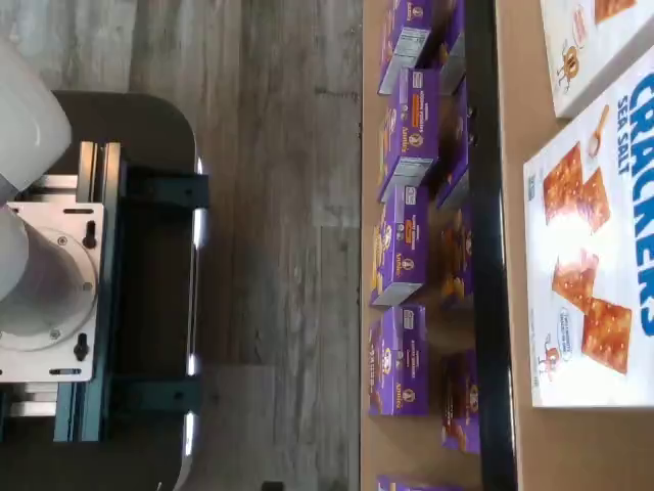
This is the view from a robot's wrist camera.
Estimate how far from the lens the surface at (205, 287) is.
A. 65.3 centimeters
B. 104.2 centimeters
B. 104.2 centimeters
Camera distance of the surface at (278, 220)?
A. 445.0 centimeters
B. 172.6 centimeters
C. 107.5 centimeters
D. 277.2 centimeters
C. 107.5 centimeters
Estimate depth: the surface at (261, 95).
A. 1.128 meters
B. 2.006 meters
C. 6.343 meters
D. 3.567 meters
A. 1.128 meters
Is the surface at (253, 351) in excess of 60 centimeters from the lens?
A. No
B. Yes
B. Yes
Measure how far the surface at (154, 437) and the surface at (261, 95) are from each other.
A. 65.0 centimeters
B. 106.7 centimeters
A. 65.0 centimeters
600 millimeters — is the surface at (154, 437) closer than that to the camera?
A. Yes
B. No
B. No
